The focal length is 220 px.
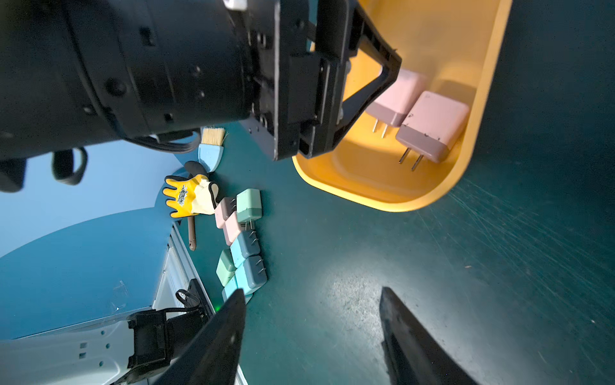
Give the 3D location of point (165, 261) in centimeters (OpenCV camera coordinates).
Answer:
(-42.6, 21.9, 64.9)

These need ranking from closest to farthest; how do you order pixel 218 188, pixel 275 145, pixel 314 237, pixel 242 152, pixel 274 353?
pixel 275 145 < pixel 314 237 < pixel 274 353 < pixel 242 152 < pixel 218 188

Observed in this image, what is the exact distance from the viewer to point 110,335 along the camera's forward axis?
0.319 metres

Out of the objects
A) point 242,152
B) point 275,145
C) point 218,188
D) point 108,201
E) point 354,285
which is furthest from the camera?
point 108,201

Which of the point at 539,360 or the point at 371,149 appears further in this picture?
the point at 371,149

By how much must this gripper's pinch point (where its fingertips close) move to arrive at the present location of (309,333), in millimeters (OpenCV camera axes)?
(-2, 125, 177)

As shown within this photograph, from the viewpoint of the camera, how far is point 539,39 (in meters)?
0.163

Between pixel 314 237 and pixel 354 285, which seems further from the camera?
pixel 314 237

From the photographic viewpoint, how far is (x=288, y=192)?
12.82 inches

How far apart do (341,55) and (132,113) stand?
85 mm

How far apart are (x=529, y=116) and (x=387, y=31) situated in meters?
0.161

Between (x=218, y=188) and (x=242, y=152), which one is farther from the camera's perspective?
(x=218, y=188)

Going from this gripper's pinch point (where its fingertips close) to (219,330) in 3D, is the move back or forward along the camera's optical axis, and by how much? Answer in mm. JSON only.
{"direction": "back", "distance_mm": 18}

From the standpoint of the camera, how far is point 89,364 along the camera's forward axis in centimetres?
28.3

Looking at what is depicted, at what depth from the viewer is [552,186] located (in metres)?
0.149

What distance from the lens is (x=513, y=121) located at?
6.57 inches

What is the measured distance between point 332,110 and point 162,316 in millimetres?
471

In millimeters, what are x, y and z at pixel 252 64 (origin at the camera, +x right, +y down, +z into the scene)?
(-25, -50, 97)

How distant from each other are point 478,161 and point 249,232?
1.031 feet

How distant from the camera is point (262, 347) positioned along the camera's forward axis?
0.325 m

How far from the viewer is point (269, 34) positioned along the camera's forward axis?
0.082m

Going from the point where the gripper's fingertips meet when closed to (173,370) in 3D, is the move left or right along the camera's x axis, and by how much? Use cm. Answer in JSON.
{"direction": "left", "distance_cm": 4.3}

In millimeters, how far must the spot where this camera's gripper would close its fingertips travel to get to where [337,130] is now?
84

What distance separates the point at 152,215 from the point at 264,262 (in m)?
0.442

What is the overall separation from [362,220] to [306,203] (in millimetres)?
87

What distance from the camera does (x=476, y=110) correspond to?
0.127 metres

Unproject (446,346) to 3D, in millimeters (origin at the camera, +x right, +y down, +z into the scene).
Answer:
(116, 126, 178)
